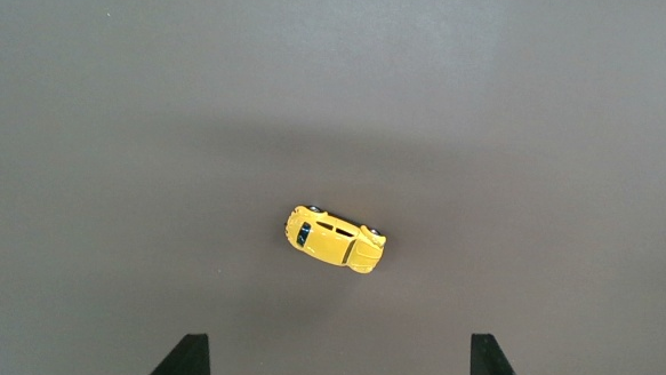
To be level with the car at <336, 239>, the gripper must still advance 28.2 centimeters.
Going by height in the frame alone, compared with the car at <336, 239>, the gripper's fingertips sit lower.
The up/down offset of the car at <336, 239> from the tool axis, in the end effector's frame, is 2.7 centimeters down.
